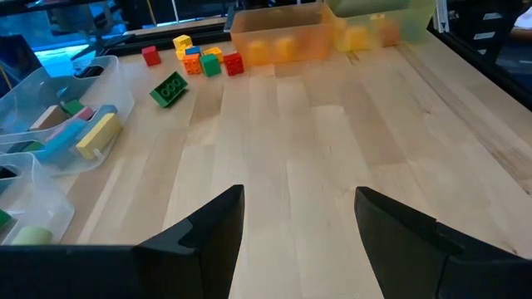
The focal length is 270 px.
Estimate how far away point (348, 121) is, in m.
0.376
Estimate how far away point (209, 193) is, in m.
0.316
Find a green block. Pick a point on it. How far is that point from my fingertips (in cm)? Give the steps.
Where the fingertips would meet: pixel (293, 199), depth ≈ 11.0 cm
Green block: pixel (167, 91), depth ≈ 45.8 cm
Ahead = object depth - fingertip depth = 45.8 - 11.0 = 34.8 cm
Right of the fingertips ≈ -18.2 cm
Down from the fingertips ≈ -12.3 cm
Straight-line distance = √(ahead² + right² + down²) = √(34.8² + (-18.2)² + (-12.3)²) = 41.2 cm
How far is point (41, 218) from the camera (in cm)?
28.0
